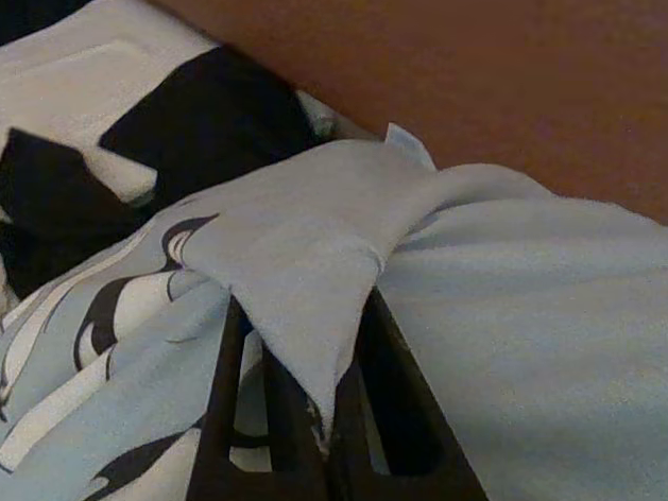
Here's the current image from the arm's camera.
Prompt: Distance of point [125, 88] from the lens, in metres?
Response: Roughly 1.096 metres from the viewpoint.

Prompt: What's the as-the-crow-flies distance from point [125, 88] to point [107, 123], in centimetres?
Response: Close to 8.0 centimetres.

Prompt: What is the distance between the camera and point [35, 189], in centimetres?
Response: Roughly 90.0 centimetres from the viewpoint.

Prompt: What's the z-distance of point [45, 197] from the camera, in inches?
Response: The camera is 35.0 inches from point [45, 197].

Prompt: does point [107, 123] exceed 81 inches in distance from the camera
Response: No

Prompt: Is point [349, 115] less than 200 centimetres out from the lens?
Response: Yes

